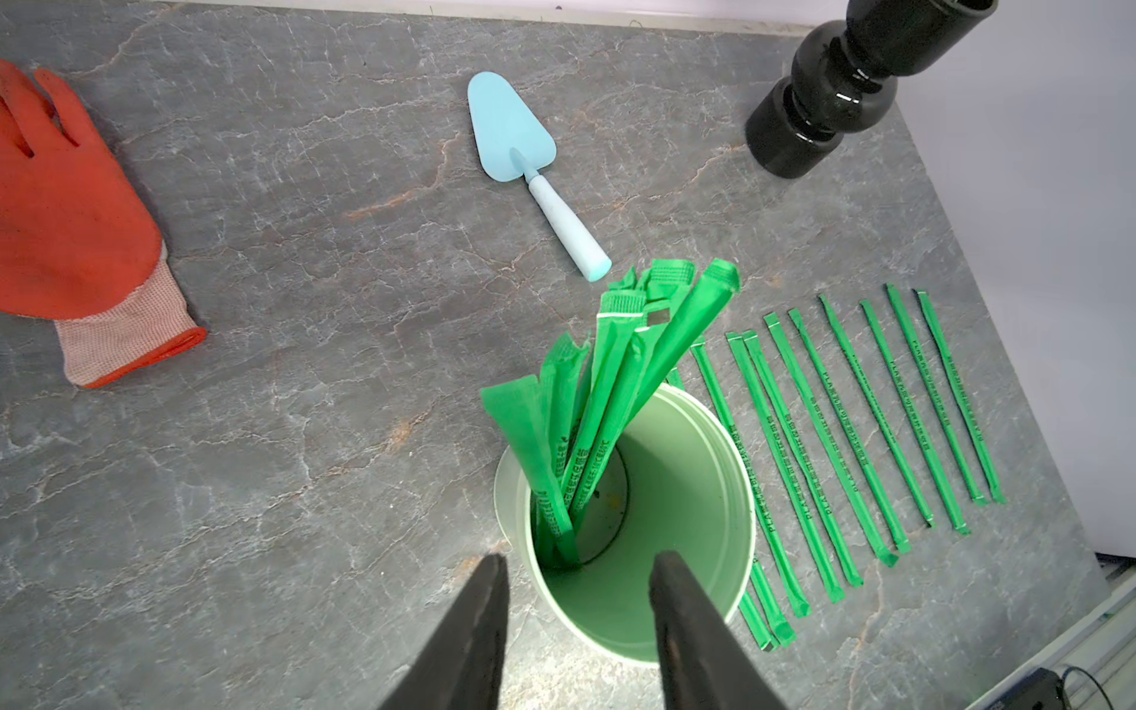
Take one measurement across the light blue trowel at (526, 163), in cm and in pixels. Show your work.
Physical span ≈ 19.6 cm
Edge pixels: (467, 90), (610, 267)
Apparent span = √((610 − 467)² + (267 − 90)²) = 228 px
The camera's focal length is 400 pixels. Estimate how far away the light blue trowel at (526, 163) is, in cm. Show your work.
Depth = focal length × physical span / apparent span = 400 × 19.6 / 228 = 34.4 cm
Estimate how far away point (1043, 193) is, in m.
0.455
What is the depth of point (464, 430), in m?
0.303
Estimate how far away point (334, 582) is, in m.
0.260
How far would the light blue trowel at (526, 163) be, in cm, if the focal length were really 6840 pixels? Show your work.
Depth = focal length × physical span / apparent span = 6840 × 19.6 / 228 = 588.0 cm
